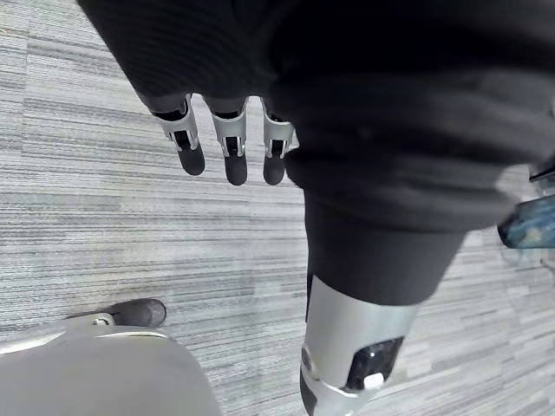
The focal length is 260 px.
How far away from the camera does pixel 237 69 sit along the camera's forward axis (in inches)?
2.60

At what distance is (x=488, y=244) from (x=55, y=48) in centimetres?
148.2

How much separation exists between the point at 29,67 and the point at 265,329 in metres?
0.739

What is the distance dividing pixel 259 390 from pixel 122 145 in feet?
2.046

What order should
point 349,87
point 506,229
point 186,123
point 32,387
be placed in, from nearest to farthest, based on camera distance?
point 349,87, point 186,123, point 32,387, point 506,229

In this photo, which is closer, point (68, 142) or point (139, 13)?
point (139, 13)

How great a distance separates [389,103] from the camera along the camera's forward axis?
4.6cm

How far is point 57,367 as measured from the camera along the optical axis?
18.7 centimetres

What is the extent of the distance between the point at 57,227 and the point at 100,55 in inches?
14.76

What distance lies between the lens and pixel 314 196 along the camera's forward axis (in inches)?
2.63

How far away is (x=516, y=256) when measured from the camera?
3.732ft

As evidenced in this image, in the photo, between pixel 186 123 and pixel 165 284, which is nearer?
pixel 186 123

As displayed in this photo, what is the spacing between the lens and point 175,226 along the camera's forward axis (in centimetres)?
57.7

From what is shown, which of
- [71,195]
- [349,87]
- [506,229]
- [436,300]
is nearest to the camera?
[349,87]

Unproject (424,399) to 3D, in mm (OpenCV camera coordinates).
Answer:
(432, 562, 797)

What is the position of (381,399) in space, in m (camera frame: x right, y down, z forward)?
(0.273, 0.513, 0.733)

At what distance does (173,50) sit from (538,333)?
1.657m

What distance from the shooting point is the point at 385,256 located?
0.199 ft

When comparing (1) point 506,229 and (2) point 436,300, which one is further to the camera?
(1) point 506,229

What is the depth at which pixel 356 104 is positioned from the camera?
1.92 inches

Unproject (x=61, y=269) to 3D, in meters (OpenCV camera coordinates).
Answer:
(-0.416, 0.098, 0.488)

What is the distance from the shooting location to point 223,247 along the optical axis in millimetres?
612

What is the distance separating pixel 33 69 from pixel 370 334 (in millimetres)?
750
